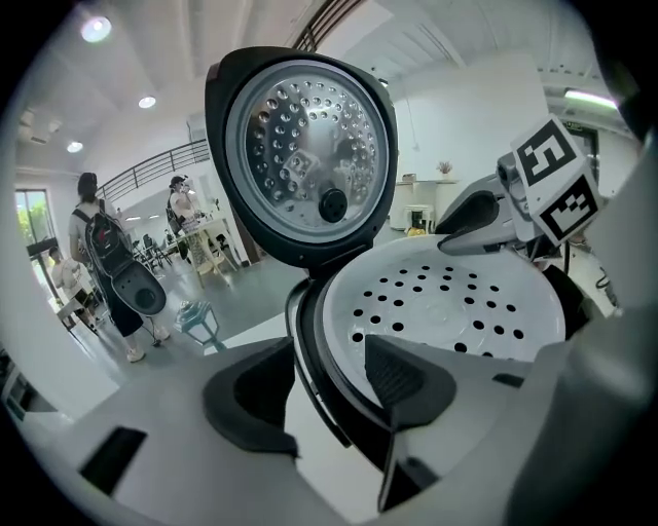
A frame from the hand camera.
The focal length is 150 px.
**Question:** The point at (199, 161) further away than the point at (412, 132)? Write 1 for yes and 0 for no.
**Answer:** 1

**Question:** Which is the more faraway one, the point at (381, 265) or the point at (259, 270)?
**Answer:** The point at (259, 270).

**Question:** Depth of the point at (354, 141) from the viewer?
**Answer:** 0.18 m.

